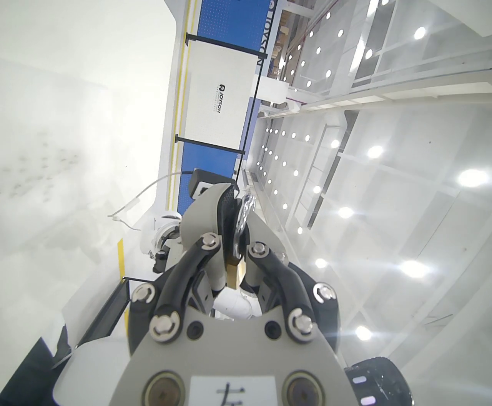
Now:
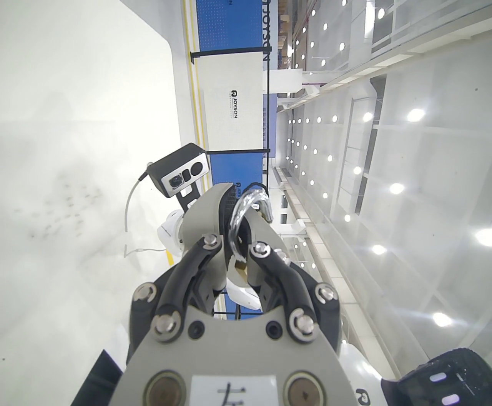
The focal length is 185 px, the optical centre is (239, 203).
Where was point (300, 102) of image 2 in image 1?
[281, 114]
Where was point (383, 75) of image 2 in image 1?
[357, 110]
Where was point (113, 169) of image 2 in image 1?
[94, 137]
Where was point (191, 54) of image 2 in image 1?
[187, 35]
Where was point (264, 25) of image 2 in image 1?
[265, 31]
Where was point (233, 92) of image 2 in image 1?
[221, 86]
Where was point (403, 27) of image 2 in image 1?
[384, 72]
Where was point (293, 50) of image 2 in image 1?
[284, 63]
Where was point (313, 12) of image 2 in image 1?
[311, 33]
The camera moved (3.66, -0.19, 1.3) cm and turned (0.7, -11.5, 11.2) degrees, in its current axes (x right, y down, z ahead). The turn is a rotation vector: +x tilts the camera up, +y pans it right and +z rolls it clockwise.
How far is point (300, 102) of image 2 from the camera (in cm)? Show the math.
Same point in image 1: (281, 114)
Lens distortion: small
Corrected for the turn = (281, 114) rotated by (-0.7, 11.5, -11.2) degrees = (302, 101)
Disparity in x = 302 − 300 = 2 px, too small to triangulate
Depth ≈ 698.8 cm
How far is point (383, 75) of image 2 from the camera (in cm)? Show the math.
Same point in image 1: (357, 110)
Lens distortion: too large to triangulate
Depth ≈ 495.7 cm
